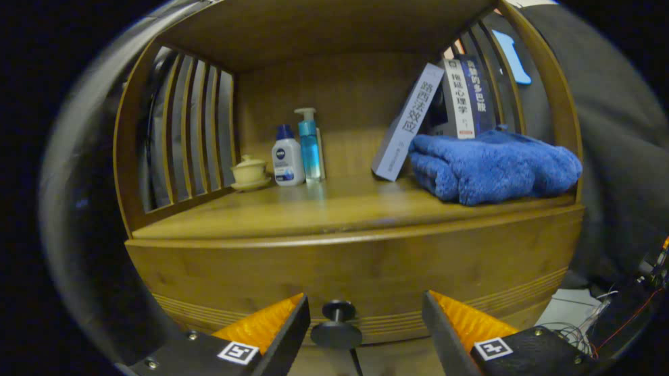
**How far from the camera would you say pixel (461, 245) is (centimetres)?**
14.3 centimetres

**How far from the camera would you say pixel (234, 300) is (centimetres)?**
16.7 centimetres

**How far from the camera would you say pixel (291, 174) is (centimetres)?**
44.9 centimetres

**How far from the camera would you say pixel (278, 347) is (centimetres)?**
7.2 centimetres

**How far from the camera would you say pixel (441, 237) is (centimetres)?**
14.3 centimetres

